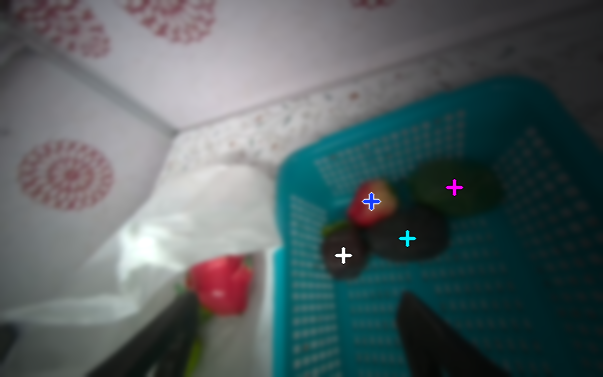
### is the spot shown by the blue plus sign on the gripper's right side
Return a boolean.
True

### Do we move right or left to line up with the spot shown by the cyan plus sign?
Right

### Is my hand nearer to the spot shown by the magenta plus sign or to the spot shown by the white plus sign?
The spot shown by the white plus sign

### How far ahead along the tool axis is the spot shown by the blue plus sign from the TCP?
16.0 cm

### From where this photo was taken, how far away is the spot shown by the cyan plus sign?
22.5 cm

